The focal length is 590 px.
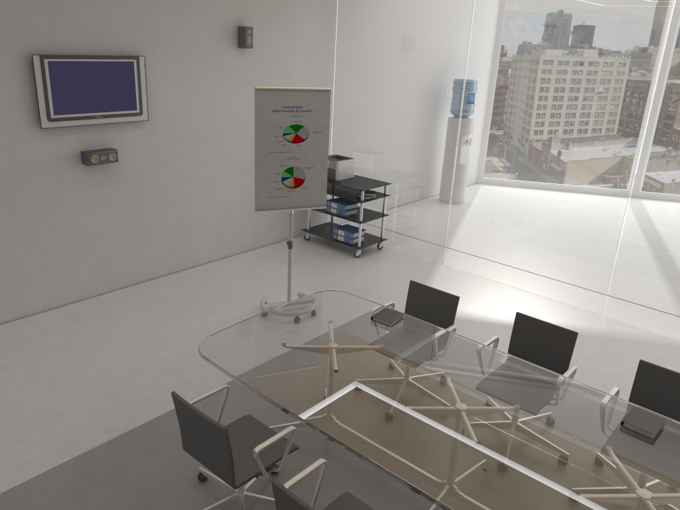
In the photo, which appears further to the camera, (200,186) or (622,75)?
(200,186)

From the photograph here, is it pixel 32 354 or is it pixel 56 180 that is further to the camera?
pixel 56 180

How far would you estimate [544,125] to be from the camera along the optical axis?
587cm

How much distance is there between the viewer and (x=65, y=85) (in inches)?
196

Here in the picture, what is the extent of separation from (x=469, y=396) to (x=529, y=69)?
3.91 m

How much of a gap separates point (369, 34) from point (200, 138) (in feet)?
7.91

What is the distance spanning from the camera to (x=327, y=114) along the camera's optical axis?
5.09 m

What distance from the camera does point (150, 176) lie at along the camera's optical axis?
19.3ft

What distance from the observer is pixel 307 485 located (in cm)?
350

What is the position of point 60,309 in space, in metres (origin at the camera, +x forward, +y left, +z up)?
(5.48, 2.60, -0.50)

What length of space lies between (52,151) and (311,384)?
3399 mm

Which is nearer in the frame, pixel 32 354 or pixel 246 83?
pixel 32 354

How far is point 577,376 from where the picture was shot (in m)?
4.82

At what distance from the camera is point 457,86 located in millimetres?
6395

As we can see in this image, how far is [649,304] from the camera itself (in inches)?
221

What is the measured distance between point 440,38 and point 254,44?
6.64 ft

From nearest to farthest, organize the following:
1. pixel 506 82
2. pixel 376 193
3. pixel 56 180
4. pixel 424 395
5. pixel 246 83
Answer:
pixel 424 395 < pixel 56 180 < pixel 506 82 < pixel 246 83 < pixel 376 193

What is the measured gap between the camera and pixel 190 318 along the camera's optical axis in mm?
5437

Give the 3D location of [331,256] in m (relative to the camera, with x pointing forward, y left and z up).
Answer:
(7.14, 0.10, -0.02)

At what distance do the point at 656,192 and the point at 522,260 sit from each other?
149cm

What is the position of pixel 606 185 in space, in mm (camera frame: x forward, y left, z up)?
(5619, -2544, 662)

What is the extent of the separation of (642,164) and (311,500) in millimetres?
4184

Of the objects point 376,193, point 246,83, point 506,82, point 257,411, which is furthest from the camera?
point 376,193
